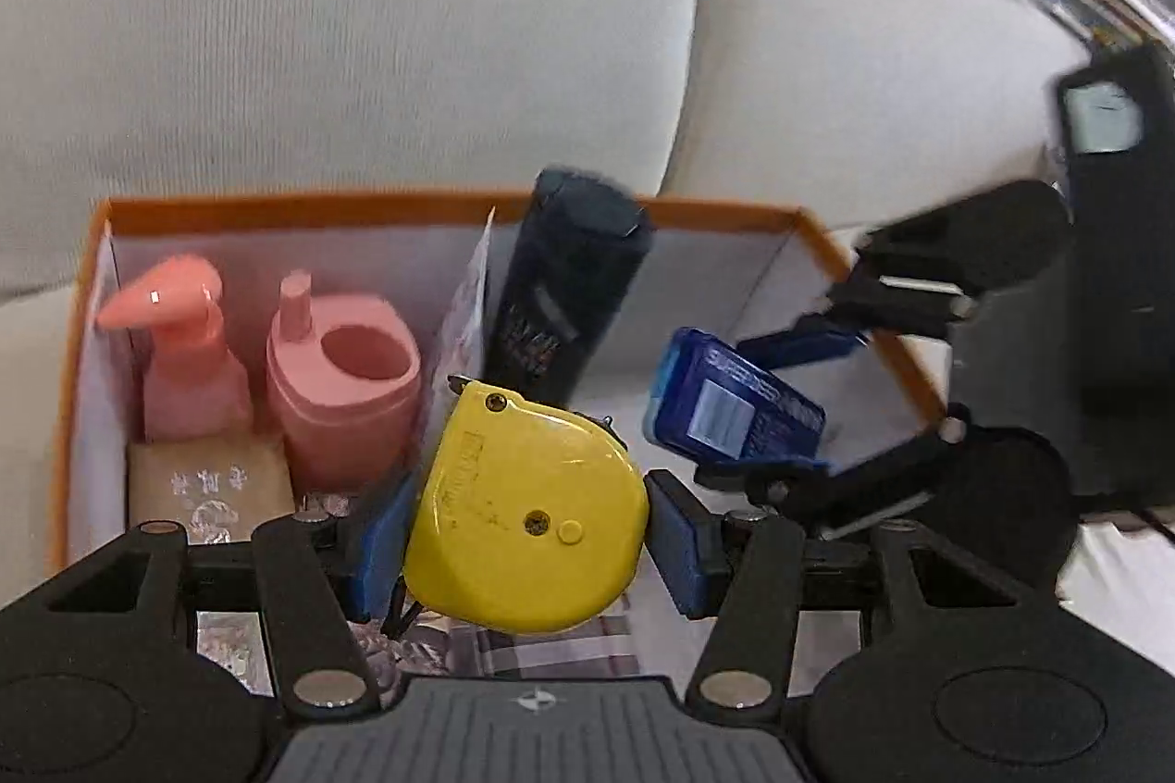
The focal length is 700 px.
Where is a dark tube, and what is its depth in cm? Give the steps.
Pixel: (564, 297)
Endpoints: (507, 266), (620, 308)
Size in pixels = sqrt((620 - 507)**2 + (308 - 266)**2) = 121 px
Physical size ~ 4.0 cm
Depth = focal length * physical size / size in pixels = 700 * 4.0 / 121 = 23.1 cm
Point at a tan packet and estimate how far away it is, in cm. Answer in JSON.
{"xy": [204, 478], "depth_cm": 20.4}
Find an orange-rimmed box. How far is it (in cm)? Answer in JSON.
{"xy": [366, 209], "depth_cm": 23.1}
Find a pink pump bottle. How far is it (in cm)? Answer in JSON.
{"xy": [186, 353], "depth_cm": 20.3}
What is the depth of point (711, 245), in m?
0.303
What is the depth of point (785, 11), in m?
0.448
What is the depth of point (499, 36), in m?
0.373
